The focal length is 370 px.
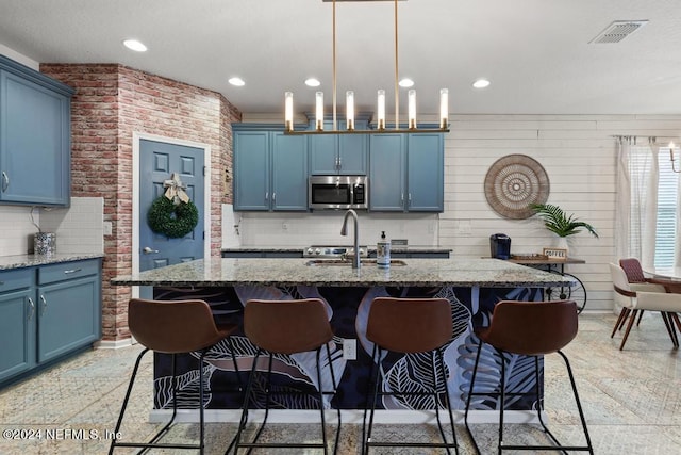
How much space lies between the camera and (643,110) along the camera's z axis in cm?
479

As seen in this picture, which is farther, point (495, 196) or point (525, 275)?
point (495, 196)

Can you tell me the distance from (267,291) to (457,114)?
393 centimetres

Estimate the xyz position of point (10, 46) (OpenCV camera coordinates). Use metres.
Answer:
(-2.85, -1.56, 3.21)

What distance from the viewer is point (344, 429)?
221cm

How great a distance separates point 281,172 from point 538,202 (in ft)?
11.3

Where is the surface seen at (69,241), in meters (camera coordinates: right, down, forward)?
(-2.61, 0.13, 3.59)

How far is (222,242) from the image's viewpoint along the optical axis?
447 centimetres

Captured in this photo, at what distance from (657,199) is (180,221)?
19.5 feet

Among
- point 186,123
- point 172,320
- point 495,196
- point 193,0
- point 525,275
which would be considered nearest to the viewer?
point 172,320

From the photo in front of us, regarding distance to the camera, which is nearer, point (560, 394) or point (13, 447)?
point (13, 447)

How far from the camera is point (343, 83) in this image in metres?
4.00

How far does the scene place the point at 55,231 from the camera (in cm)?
358

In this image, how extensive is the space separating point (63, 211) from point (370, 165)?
10.8ft

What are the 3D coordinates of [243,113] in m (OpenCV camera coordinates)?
(-1.31, -1.54, 5.03)

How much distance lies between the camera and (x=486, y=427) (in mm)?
2230

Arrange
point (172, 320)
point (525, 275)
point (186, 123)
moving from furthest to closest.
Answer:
point (186, 123) → point (525, 275) → point (172, 320)

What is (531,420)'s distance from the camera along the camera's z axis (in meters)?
2.27

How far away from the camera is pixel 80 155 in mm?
3586

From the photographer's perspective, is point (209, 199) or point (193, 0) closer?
point (193, 0)

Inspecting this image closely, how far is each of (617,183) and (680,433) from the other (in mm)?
3718

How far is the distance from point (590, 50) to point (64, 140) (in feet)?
15.7

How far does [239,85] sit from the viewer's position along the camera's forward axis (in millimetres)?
4066
